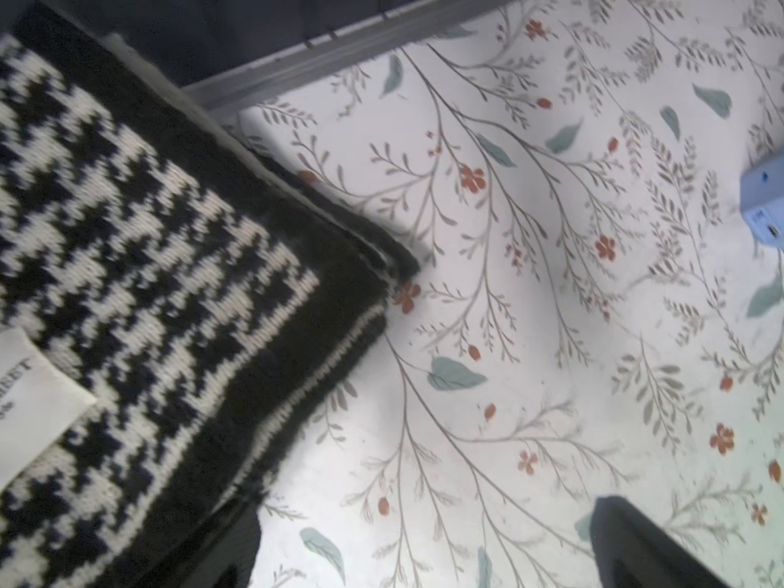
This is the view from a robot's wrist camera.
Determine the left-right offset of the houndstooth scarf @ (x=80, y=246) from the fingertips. left 12.5cm
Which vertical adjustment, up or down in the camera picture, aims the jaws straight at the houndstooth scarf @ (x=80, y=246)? up
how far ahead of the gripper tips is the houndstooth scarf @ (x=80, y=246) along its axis 6.4cm
